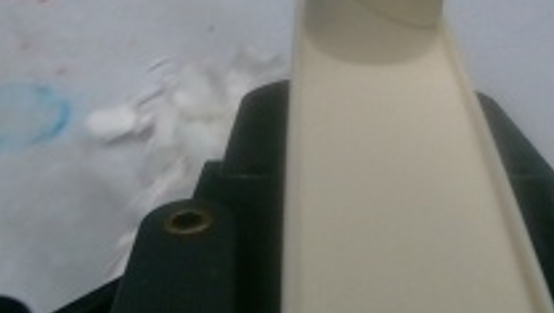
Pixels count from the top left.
Input: Given point (96, 271) and point (396, 237), return the one closer to the camera.
Output: Point (396, 237)
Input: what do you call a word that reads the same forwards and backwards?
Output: it's called a palindrome.
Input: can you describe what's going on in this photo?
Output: a long cream-coloured strip with raised edges runs up the view, with black gripper parts on either side of it. behind them is a pale surface with some messy white stuff on it and a blue curved shape off to the left. the picture is a bit blurry.
Input: Kindly provide the distance between point (96, 271) and the point near (393, 194). Answer in cm. No need to be exact.
Output: 16 cm
Input: Which lies at a shorter distance from the camera: point (393, 64) or point (504, 253)?
Output: Point (504, 253)
Input: The point near (393, 194) closer than 4.4 cm to the lens? (yes/no)
Output: No
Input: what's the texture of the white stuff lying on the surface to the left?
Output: it looks rough and crumpled.
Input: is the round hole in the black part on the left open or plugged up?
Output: it looks open.
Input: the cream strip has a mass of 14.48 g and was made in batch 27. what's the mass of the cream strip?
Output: 14.48 g
